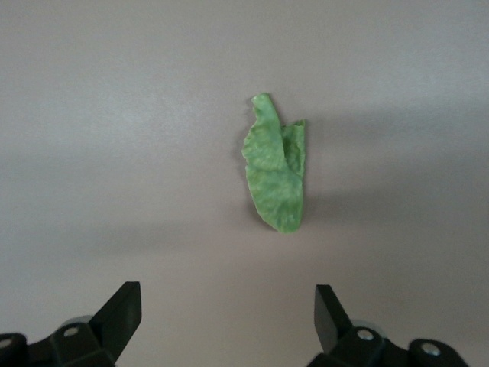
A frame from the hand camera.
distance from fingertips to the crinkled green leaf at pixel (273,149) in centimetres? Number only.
16.8
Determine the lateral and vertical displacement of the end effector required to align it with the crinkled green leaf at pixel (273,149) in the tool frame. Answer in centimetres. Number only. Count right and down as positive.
3.7, -8.7
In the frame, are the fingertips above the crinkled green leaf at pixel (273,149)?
no
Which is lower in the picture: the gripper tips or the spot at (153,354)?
the spot at (153,354)
